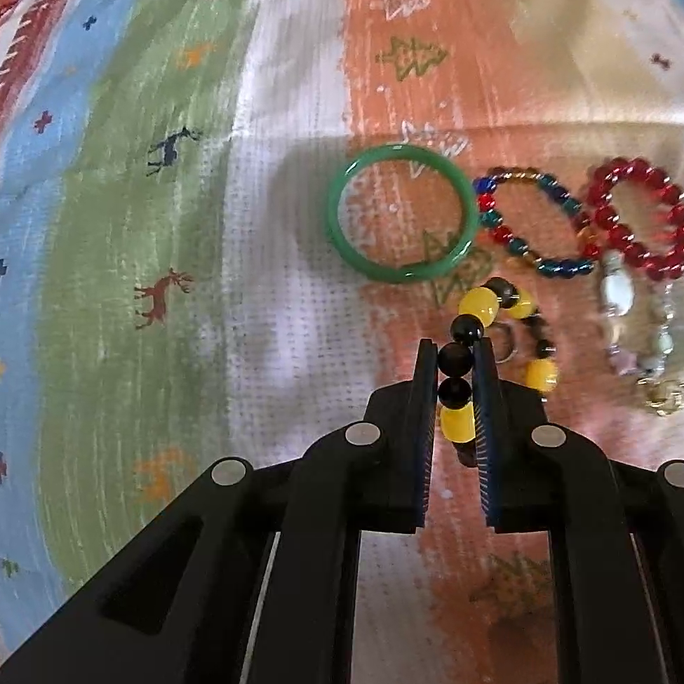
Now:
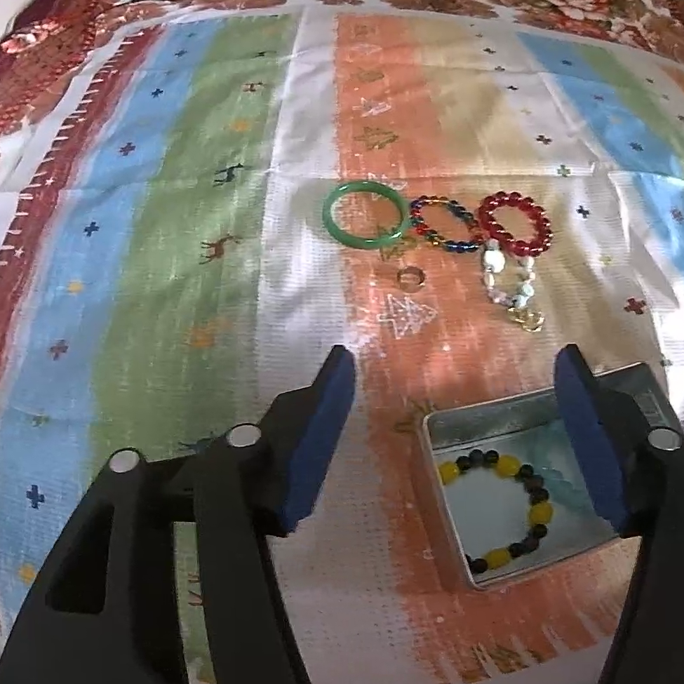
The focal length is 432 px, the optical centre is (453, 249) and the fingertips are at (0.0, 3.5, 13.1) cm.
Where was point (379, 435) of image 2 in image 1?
[447, 611]
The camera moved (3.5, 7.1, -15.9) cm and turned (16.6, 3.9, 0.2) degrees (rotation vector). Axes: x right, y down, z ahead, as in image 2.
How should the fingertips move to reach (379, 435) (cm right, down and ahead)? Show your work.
Match in image 1: (447, 611)
Lens distortion: too large to triangulate
Depth ~ 24.3 cm
Right of the camera ~ -4.5 cm
Down from the camera ~ 11.3 cm
Offset = (right, down, depth) - fingertips = (-4.5, 11.3, 24.3) - (0.0, 3.5, 13.1) = (-4.5, 7.8, 11.2) cm
Between the fingers? no
